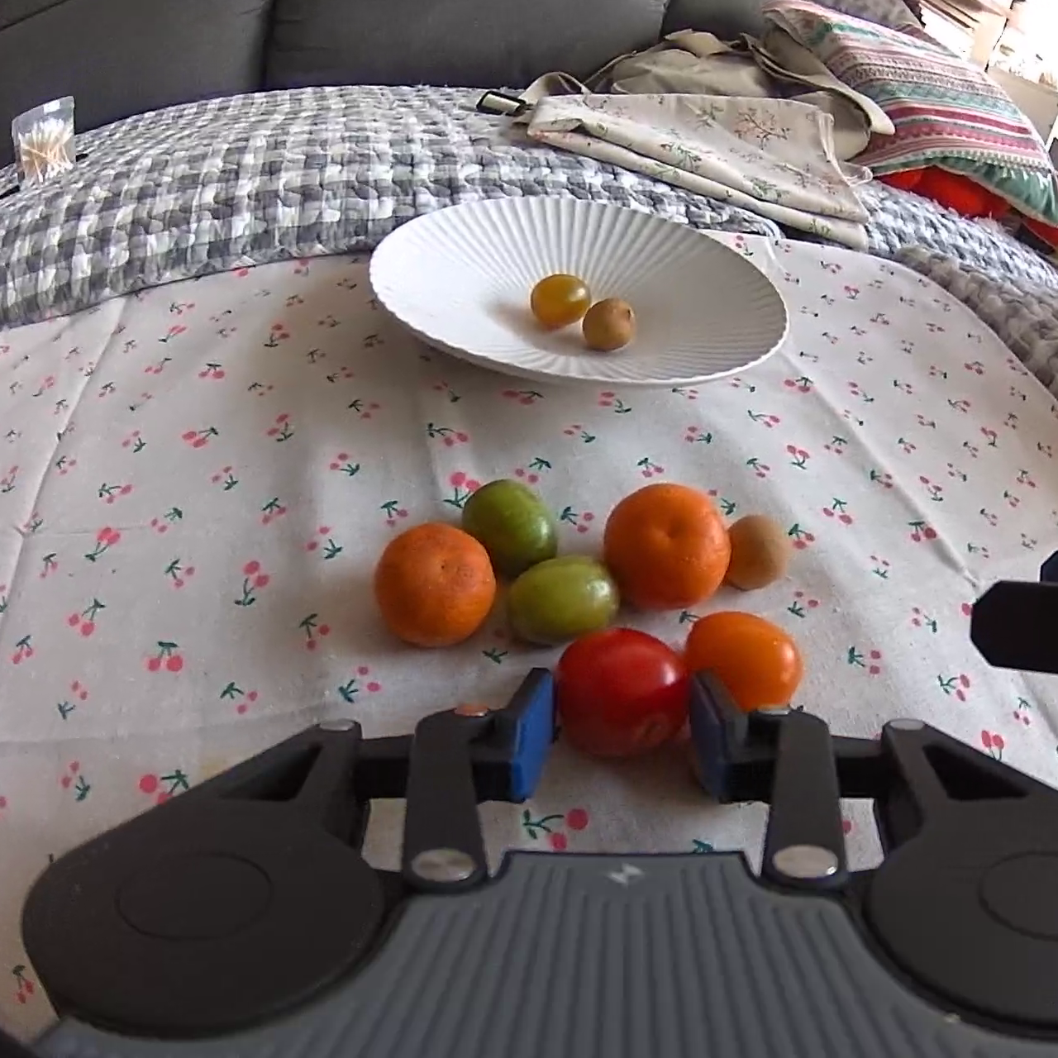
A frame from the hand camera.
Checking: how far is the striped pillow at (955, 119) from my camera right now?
52.1 centimetres
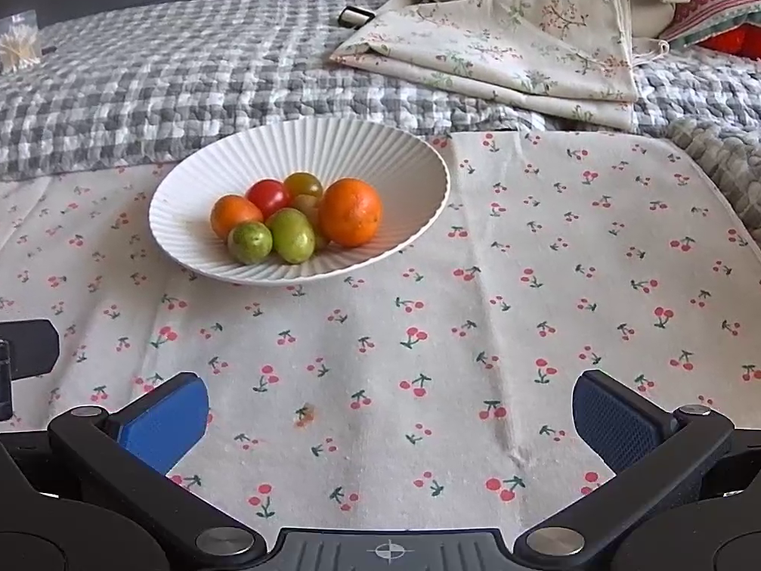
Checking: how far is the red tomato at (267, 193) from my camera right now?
40.0 centimetres
